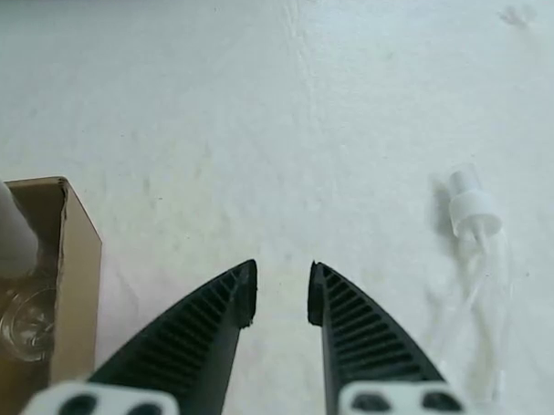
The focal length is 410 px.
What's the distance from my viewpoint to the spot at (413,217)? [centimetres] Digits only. 23.6
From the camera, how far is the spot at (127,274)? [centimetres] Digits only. 20.7
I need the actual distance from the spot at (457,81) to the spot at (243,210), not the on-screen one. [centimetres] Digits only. 19.6
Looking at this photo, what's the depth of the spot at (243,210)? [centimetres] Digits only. 23.3
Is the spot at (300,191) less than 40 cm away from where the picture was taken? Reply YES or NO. YES.
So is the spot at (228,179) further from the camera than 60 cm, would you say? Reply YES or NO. NO.
